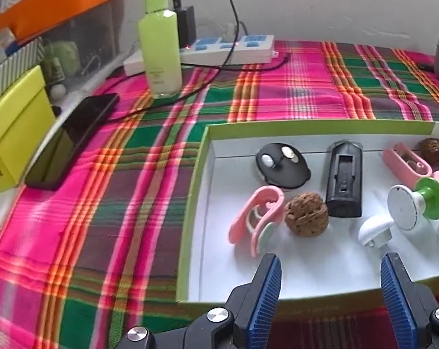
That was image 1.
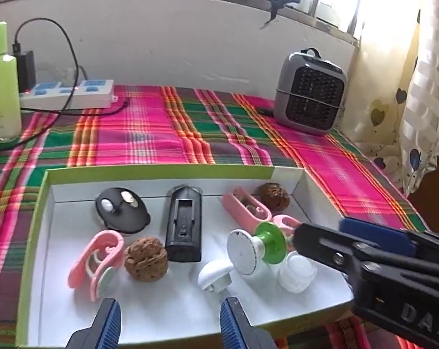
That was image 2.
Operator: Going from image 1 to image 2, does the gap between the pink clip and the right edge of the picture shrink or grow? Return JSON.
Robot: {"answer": "grow"}
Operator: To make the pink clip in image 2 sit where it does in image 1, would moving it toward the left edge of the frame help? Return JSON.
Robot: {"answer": "no"}
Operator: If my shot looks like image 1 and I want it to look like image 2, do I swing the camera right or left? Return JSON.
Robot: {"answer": "right"}
